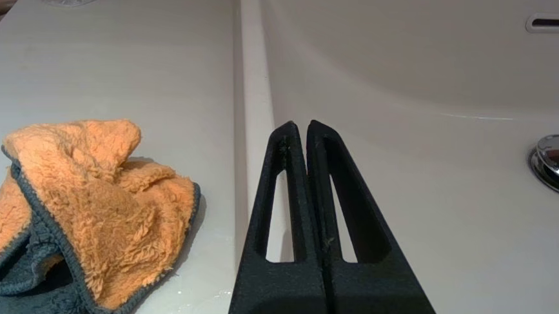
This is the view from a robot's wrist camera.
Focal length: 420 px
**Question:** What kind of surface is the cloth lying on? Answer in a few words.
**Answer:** A smooth white surface beside a basin

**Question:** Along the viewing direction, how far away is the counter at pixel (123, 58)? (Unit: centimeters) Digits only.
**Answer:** 36.2

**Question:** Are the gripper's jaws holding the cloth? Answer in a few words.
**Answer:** No, they aren't holding it.

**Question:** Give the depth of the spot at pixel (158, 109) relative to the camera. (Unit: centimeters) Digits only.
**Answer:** 31.4

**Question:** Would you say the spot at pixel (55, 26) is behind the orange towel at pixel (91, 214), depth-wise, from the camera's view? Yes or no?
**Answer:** yes

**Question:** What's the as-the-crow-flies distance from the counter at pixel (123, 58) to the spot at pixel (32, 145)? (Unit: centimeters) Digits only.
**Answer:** 20.3

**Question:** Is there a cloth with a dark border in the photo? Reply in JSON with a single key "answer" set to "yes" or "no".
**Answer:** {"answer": "yes"}

